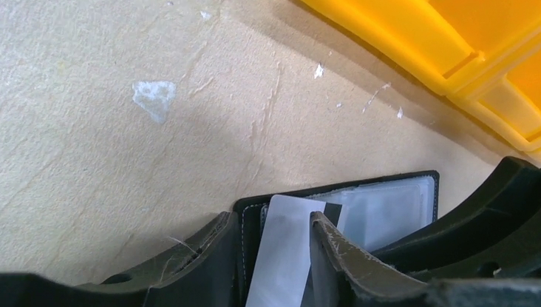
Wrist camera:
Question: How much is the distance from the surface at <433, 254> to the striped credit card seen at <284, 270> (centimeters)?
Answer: 8.0 cm

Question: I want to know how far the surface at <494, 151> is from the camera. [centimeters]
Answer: Somewhere near 27.5 cm.

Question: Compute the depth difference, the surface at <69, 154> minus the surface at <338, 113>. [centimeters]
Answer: I'd say -6.1 cm.

